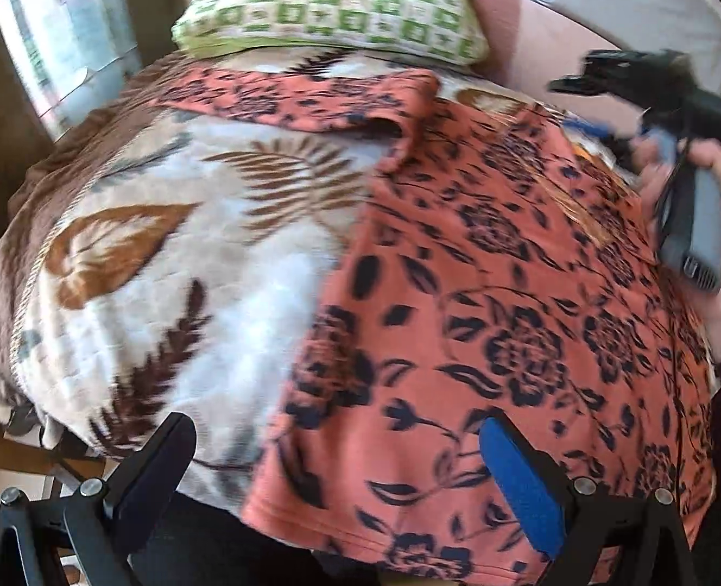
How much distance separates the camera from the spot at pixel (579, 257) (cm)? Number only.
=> 27.1
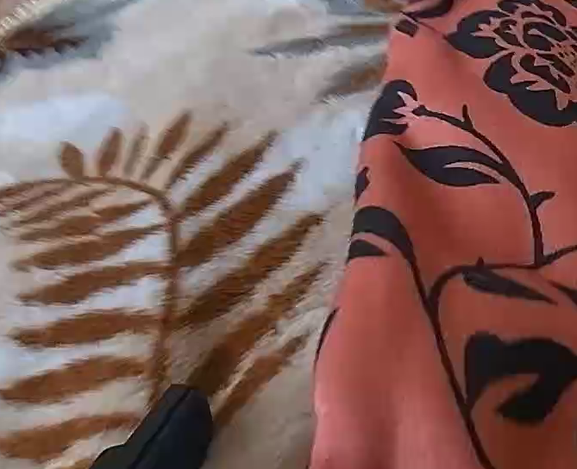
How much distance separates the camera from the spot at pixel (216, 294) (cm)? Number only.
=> 14.1
